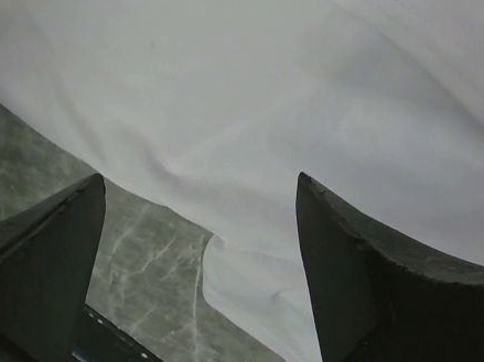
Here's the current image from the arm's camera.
Is the white cloth at (x=140, y=11) to the gripper's left or to its right? left
Camera-to-white cloth at (x=140, y=11) range, in cm? Roughly is fine. 26
